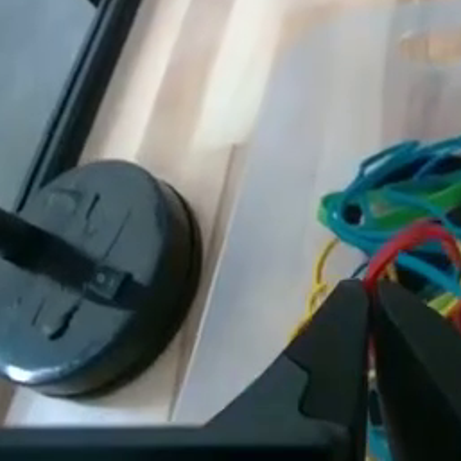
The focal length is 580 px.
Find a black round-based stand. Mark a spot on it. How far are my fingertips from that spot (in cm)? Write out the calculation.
Where the fingertips would meet: pixel (370, 306), depth: about 11.0 cm
Black round-based stand: pixel (70, 343), depth: about 27.2 cm
Ahead = object depth - fingertip depth = 27.2 - 11.0 = 16.2 cm
Right of the fingertips: about -12.6 cm
Down from the fingertips: about 4.6 cm
Straight-line distance = sqrt(ahead^2 + right^2 + down^2) = sqrt(16.2^2 + (-12.6)^2 + 4.6^2) = 21.0 cm
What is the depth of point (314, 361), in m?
0.072
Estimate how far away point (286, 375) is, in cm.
6.9
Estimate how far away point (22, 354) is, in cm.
28.1
